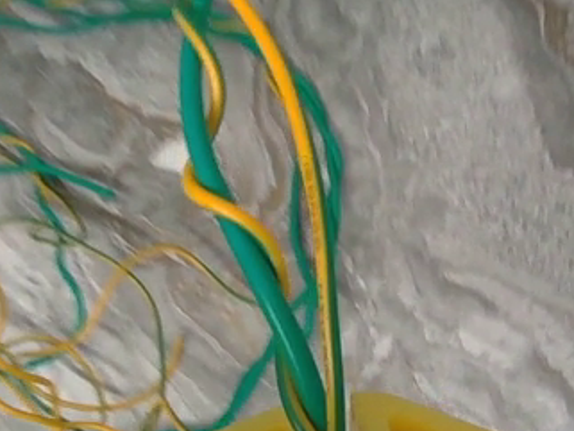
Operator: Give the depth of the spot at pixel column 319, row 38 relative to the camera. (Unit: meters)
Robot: Approx. 0.272 m.
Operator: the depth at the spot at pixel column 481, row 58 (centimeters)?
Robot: Approx. 25.7 cm.
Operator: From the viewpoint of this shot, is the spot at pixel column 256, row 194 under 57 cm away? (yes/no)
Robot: Yes.
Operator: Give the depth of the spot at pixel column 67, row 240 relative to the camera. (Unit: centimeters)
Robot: Approx. 27.4 cm.
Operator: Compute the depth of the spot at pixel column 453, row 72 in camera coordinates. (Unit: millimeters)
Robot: Approx. 258 mm.
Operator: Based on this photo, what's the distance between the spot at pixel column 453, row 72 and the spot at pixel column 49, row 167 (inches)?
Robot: Approx. 6.4 in.
